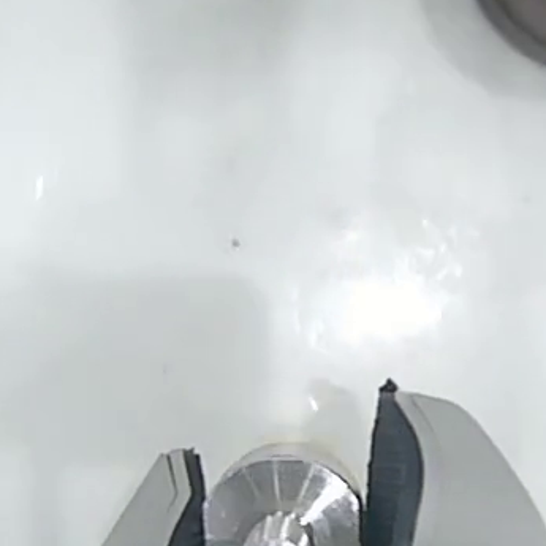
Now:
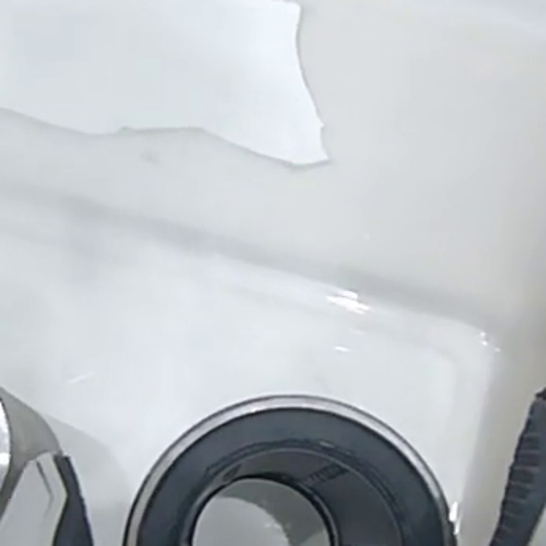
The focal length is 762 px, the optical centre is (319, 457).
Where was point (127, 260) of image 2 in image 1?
out of view
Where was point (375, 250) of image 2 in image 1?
out of view
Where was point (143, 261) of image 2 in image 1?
out of view
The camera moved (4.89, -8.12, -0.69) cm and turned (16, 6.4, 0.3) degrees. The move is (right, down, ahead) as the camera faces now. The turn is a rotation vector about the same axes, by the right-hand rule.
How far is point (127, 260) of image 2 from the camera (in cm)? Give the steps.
Match in image 1: out of view, so can't triangulate
Depth ~ 18.7 cm
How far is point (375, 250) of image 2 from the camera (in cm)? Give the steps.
Match in image 1: out of view, so can't triangulate
Depth ~ 17.6 cm
